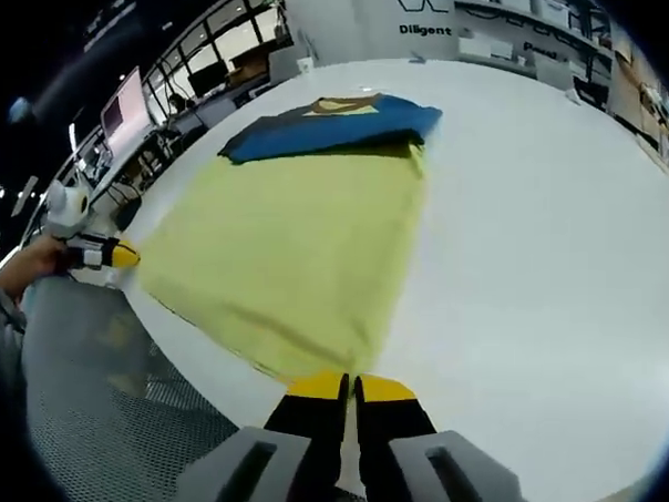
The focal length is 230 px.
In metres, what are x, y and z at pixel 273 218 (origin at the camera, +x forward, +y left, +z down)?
(0.221, 0.059, -0.031)

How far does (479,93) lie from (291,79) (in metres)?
0.80

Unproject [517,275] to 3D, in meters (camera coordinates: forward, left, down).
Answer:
(0.127, -0.128, 0.015)

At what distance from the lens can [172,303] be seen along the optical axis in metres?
0.20

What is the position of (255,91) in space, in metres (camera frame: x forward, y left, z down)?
(1.807, 0.780, -1.565)

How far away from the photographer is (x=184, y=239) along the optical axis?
0.25m

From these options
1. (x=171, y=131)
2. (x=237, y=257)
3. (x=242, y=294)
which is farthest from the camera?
(x=171, y=131)

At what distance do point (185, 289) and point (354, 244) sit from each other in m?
0.17

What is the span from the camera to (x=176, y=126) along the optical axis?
2202mm

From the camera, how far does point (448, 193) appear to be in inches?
7.40

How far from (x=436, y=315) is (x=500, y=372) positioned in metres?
0.06

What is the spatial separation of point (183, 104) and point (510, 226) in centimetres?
386.6

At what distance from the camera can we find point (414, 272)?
0.15 m

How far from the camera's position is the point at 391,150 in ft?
0.81

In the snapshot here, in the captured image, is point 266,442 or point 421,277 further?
point 421,277

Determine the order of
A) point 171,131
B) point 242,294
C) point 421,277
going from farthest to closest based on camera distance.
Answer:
point 171,131, point 242,294, point 421,277

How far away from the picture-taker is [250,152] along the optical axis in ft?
1.09

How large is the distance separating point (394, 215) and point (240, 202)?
0.585ft

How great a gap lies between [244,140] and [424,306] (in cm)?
39.8

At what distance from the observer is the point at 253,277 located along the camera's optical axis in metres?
0.18

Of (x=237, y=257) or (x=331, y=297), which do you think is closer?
(x=331, y=297)

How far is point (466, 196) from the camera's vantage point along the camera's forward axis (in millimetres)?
181

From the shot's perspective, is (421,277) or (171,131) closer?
(421,277)
